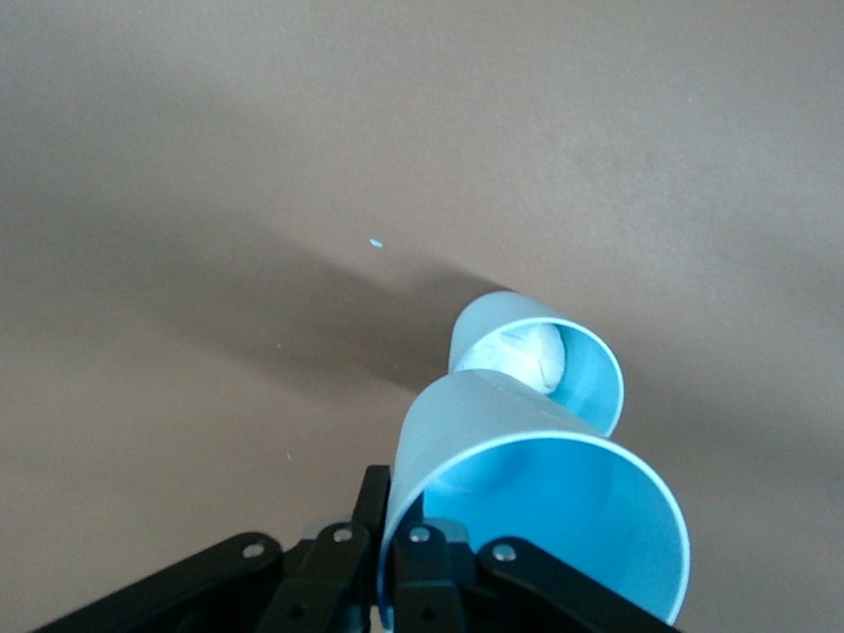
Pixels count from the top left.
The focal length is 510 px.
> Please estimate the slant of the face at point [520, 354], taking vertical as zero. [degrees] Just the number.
71
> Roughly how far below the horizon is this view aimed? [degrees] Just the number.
73
